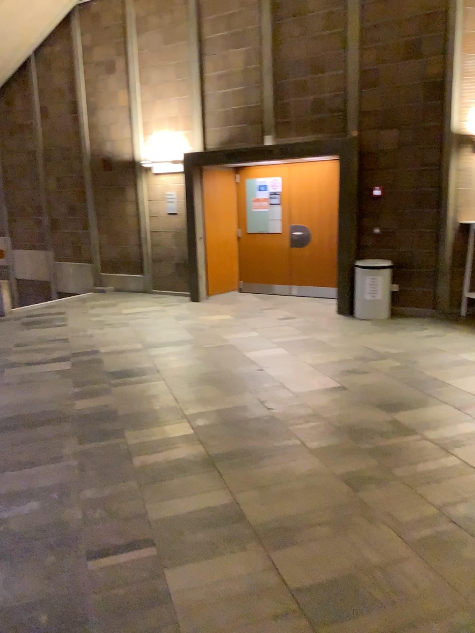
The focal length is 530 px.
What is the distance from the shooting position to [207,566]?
2.22 metres

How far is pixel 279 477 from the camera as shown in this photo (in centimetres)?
292

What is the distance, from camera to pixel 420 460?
3051 millimetres

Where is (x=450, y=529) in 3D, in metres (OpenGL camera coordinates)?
(0.99, -1.02, -2.43)

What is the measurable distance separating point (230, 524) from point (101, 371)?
2.64 m

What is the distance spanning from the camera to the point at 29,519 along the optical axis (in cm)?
260

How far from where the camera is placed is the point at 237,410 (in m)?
3.86

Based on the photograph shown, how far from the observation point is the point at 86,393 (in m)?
4.27

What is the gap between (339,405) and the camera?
12.8 feet

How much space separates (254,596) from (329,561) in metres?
0.37

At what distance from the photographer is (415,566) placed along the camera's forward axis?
7.17 feet

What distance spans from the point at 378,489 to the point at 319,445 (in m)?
0.58

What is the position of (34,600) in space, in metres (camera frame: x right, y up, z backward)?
(-0.79, -1.14, -2.06)

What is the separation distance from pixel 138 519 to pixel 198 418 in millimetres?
1226

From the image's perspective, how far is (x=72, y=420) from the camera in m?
3.76

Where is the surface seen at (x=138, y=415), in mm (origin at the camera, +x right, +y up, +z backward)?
(-710, -768, -3809)

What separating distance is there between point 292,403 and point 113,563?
1997 mm
